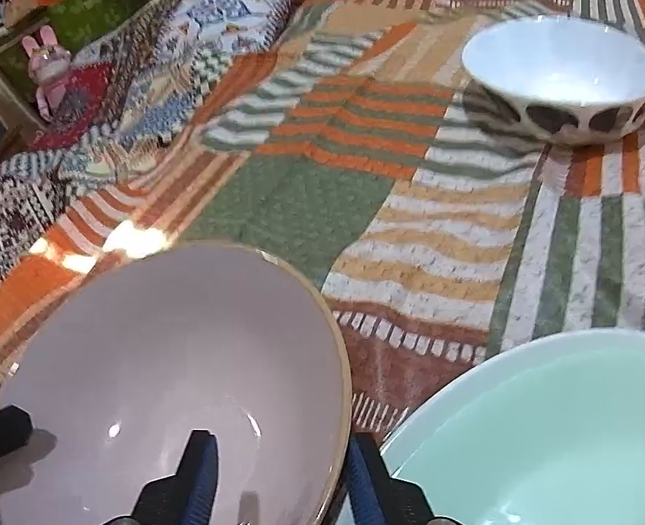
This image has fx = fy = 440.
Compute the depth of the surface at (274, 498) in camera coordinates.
In this image, the depth of the surface at (274, 498) is roughly 13.3 centimeters.

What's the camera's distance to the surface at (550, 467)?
The z-distance from the camera to the surface at (550, 467) is 12.0 centimeters.

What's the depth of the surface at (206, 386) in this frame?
The distance between the lens and the surface at (206, 386) is 17.3 centimeters.

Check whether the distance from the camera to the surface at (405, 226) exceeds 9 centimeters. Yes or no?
yes

